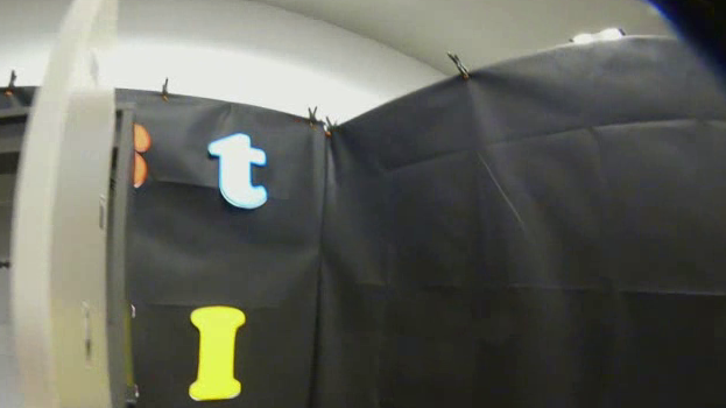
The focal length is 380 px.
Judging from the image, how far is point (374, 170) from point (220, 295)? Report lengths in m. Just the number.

0.545

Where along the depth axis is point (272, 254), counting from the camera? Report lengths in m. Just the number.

0.959

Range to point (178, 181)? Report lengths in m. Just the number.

0.875

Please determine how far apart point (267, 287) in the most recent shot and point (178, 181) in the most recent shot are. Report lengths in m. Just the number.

0.385

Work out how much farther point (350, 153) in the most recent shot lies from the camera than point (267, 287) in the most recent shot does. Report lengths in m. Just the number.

0.189

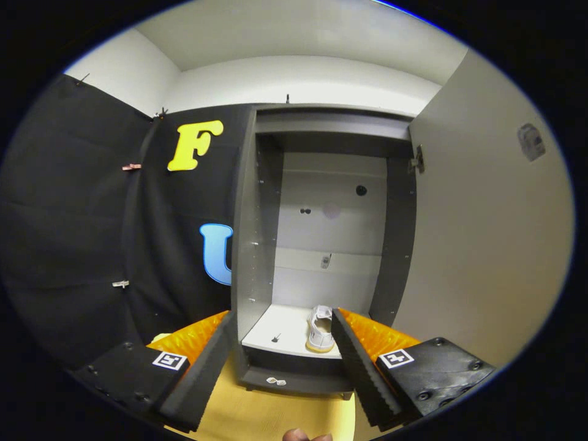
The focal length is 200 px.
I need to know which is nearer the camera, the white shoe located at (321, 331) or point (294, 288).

white shoe located at (321, 331)

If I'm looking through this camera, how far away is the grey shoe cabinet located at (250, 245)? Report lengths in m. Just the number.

0.417

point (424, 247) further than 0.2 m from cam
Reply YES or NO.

YES

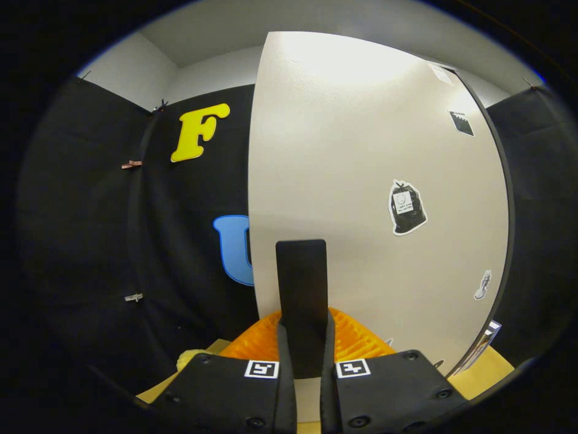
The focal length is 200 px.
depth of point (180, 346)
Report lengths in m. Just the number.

0.650

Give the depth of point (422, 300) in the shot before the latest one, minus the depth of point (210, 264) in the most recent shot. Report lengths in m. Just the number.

-0.452

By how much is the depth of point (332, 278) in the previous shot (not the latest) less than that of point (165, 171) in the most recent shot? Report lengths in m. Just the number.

0.173

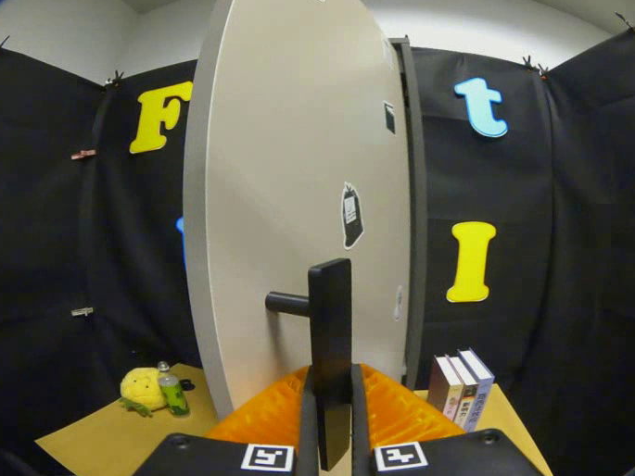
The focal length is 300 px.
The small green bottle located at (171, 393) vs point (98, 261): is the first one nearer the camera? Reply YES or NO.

YES

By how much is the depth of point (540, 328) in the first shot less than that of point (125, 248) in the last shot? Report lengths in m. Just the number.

0.315

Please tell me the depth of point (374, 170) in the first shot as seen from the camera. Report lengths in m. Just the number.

1.028

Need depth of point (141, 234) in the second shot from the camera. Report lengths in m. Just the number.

0.772

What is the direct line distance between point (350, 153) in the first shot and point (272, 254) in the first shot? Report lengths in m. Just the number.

0.408

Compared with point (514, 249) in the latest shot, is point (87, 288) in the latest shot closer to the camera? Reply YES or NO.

NO

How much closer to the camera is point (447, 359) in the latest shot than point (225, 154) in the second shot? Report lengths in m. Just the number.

0.256

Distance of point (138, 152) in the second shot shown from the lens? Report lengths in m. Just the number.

0.807

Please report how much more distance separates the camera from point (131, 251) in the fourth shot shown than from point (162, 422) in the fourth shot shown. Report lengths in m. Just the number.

0.353

